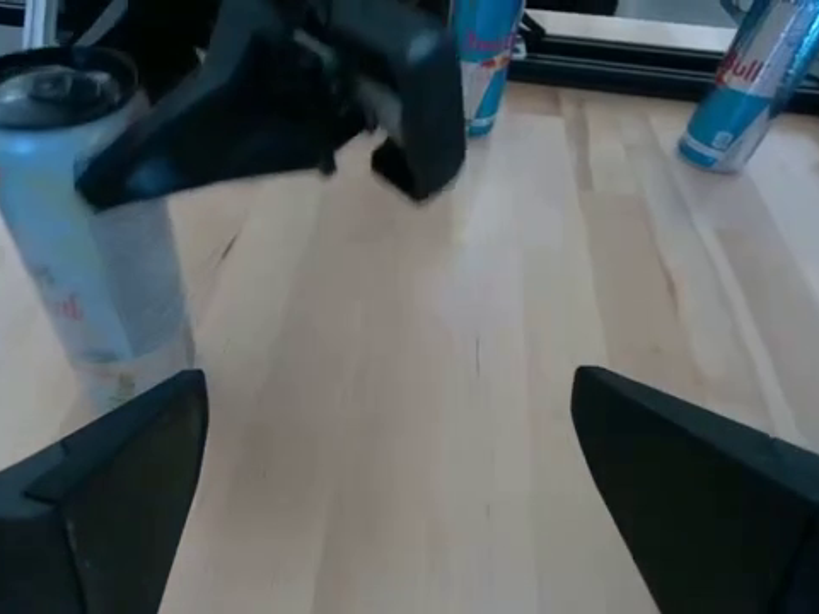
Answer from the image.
From the wrist camera, does the canned beverage located at <789, 26> show up left or right of the gripper?
right
Measure how far the can located at <490, 43> is from the gripper's fingertips.
approximately 14.7 inches
By how much should the gripper move forward to bring its tips level with the canned beverage located at <789, 26>?
approximately 12.1 inches
how about the canned beverage located at <789, 26>, up or down from the tool axis in the gripper cam?
up
